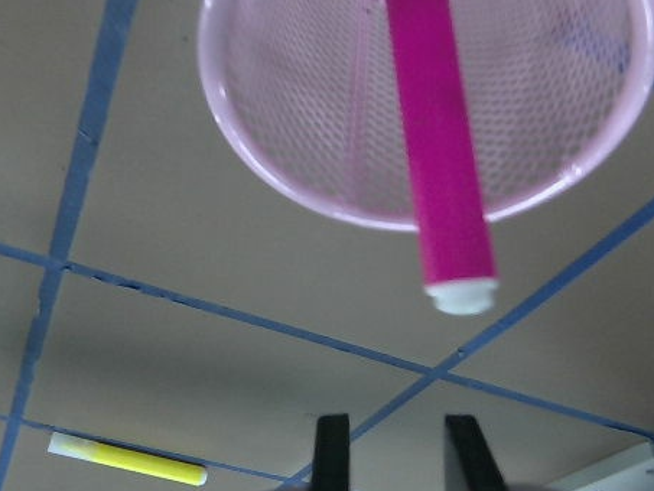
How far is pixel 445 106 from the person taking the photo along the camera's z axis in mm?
146

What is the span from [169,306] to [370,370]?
0.135 m

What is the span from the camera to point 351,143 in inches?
6.96

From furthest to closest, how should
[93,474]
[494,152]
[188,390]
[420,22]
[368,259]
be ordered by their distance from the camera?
1. [93,474]
2. [188,390]
3. [368,259]
4. [494,152]
5. [420,22]

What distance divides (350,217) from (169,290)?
0.233 meters

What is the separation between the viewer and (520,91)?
0.572 feet

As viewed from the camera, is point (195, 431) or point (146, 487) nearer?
point (195, 431)

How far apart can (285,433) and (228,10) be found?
448 mm

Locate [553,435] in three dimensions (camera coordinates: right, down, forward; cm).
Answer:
(16.8, 14.0, 49.8)

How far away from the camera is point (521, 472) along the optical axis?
21.93 inches

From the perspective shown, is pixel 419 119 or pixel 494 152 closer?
pixel 419 119

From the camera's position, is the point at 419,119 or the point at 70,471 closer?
the point at 419,119

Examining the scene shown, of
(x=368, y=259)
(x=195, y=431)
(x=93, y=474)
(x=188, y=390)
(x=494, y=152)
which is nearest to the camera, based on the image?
(x=494, y=152)

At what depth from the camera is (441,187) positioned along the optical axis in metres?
0.143

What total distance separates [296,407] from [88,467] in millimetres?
242

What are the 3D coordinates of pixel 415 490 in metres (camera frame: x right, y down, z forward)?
(0.080, 0.220, 0.613)

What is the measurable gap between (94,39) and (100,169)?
2.82 inches

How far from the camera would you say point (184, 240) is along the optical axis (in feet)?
1.120

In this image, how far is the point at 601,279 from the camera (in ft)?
1.128

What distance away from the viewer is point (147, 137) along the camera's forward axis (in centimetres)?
28.5

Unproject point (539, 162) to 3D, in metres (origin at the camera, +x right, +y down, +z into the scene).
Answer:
(0.051, -0.020, 0.161)

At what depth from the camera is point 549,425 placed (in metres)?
0.486

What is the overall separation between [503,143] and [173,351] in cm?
31.2
